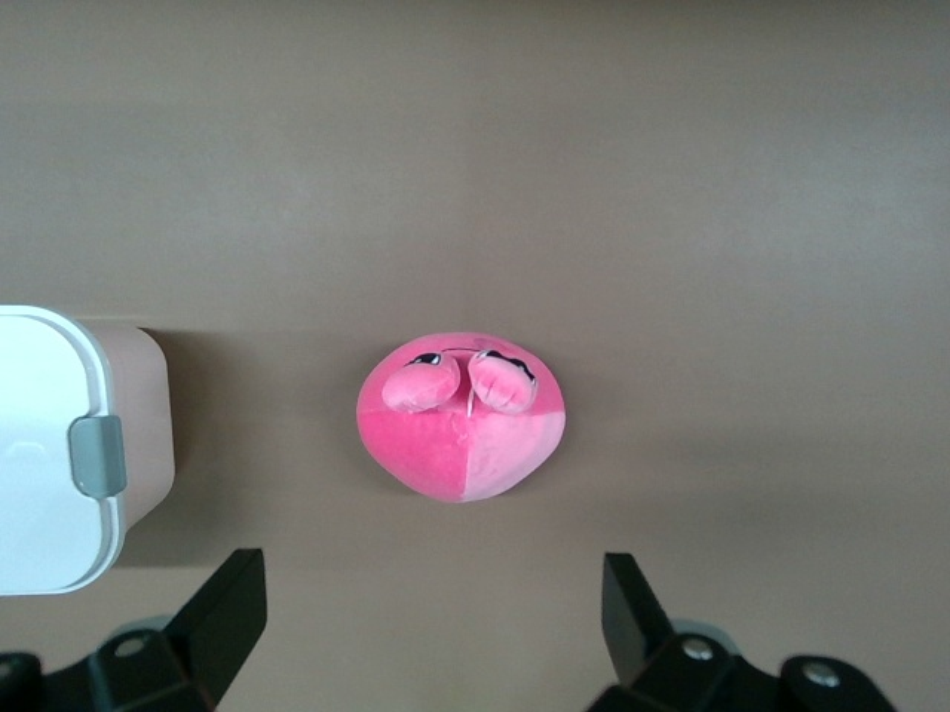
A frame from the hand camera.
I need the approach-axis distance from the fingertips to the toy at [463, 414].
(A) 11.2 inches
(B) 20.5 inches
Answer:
(A) 11.2 inches
